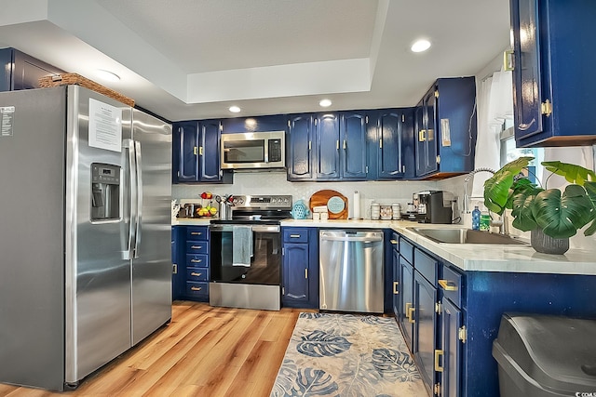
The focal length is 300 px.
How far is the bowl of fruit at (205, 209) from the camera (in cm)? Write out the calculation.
Opposite edges: (206, 191), (206, 217)
Real size ≈ 32.1 cm
Size in the image = 217 - 191 = 26 px
Depth = focal length · real size / size in the image = 300 · 32.1 / 26 = 370.4 cm
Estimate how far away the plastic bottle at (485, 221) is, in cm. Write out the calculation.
Opposite edges: (486, 213), (484, 231)
Real size ≈ 12.5 cm
Size in the image = √((486 - 484)² + (231 - 213)²) = 18 px
Depth = focal length · real size / size in the image = 300 · 12.5 / 18 = 208.3 cm
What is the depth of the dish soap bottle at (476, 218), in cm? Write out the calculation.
Opposite edges: (476, 205), (476, 230)
Real size ≈ 17.7 cm
Size in the image = 230 - 205 = 25 px
Depth = focal length · real size / size in the image = 300 · 17.7 / 25 = 212.4 cm
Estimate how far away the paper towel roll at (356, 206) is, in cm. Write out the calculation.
Opposite edges: (356, 190), (356, 219)
Real size ≈ 34.8 cm
Size in the image = 219 - 190 = 29 px
Depth = focal length · real size / size in the image = 300 · 34.8 / 29 = 360.0 cm
